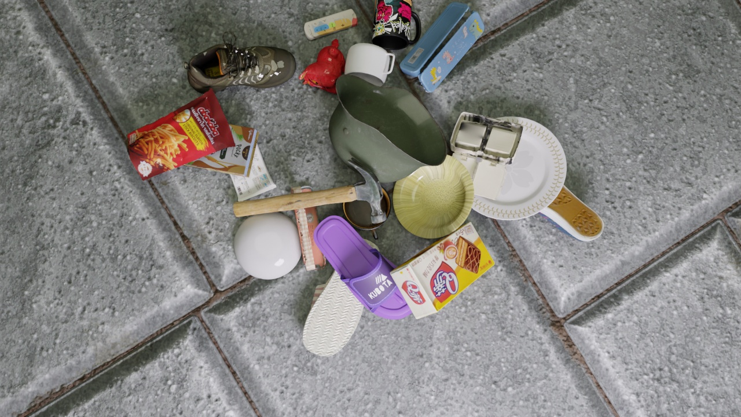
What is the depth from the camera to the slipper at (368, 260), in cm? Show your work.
Edge pixels: (320, 222), (408, 315)
Real size across the view ≈ 26.1 cm
Size in the image = √((408 - 320)² + (315 - 222)²) = 128 px
Focal length ≈ 530 px
Depth = focal length × real size / size in the image = 530 × 26.1 / 128 = 108.1 cm
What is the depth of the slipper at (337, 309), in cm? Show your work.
Edge pixels: (337, 271), (308, 350)
Real size across the view ≈ 18.1 cm
Size in the image = √((337 - 308)² + (350 - 271)²) = 84 px
Depth = focal length × real size / size in the image = 530 × 18.1 / 84 = 114.2 cm
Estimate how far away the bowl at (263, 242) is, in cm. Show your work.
Edge pixels: (233, 246), (300, 246)
Real size across the view ≈ 14.5 cm
Size in the image = 300 - 233 = 67 px
Depth = focal length × real size / size in the image = 530 × 14.5 / 67 = 114.7 cm
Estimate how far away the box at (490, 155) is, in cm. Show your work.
Edge pixels: (502, 119), (476, 195)
Real size across the view ≈ 17.5 cm
Size in the image = √((502 - 476)² + (195 - 119)²) = 80 px
Depth = focal length × real size / size in the image = 530 × 17.5 / 80 = 115.9 cm
